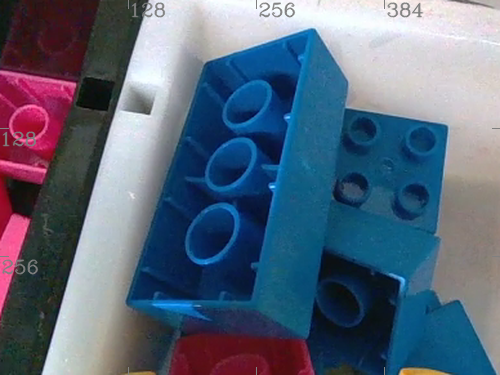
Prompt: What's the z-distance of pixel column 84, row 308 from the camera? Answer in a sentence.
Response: It's 0.096 metres away.

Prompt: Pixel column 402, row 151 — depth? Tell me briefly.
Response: About 0.132 metres from the camera.

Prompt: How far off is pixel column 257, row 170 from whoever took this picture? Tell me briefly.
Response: Maybe 0.101 metres.

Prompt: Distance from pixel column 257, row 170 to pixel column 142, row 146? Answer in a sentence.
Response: That's roughly 0.025 metres.

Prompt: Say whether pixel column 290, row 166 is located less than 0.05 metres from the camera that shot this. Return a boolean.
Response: false

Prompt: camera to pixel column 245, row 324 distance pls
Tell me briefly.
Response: About 0.096 metres from the camera.

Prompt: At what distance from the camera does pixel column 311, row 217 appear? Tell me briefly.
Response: Maybe 0.102 metres.

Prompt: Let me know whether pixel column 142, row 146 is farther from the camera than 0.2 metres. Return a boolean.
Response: false

